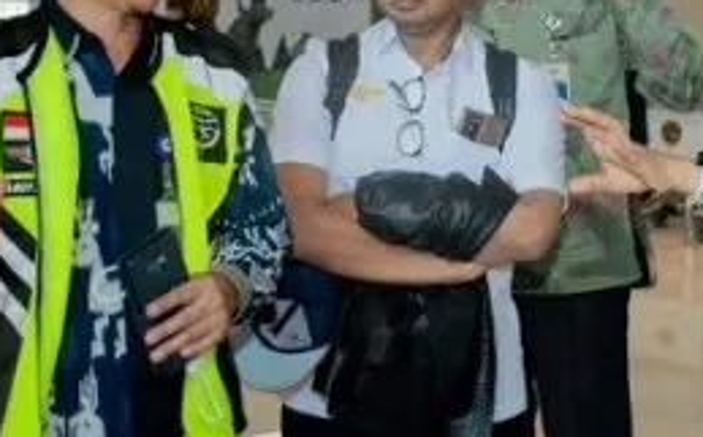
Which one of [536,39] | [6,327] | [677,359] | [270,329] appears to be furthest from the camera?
[677,359]

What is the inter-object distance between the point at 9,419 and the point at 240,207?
1.42ft

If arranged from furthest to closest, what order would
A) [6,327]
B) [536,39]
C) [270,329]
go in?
1. [536,39]
2. [270,329]
3. [6,327]

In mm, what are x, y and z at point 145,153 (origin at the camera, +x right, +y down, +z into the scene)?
(-274, -87, 2045)

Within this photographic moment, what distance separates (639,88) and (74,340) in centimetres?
140

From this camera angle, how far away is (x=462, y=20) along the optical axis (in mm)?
2584

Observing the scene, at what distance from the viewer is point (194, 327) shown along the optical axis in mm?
2004

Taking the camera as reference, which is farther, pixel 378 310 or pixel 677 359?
pixel 677 359

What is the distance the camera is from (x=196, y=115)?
211 centimetres

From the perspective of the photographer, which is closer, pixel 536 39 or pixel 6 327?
pixel 6 327

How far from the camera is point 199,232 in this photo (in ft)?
6.86

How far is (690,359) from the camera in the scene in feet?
20.7

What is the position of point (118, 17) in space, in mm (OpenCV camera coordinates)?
(-316, -272, 2074)

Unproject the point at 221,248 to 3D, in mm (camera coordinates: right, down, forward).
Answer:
(-182, 41, 2153)

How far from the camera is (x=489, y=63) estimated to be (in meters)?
2.41

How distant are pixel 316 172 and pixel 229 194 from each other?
0.25 meters

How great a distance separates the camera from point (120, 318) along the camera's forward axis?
204cm

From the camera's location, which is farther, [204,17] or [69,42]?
[204,17]

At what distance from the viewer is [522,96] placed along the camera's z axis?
93.9 inches

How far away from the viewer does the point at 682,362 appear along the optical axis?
6254 mm

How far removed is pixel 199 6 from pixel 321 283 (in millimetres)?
5073

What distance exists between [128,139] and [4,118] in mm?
168

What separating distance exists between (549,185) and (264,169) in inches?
18.0
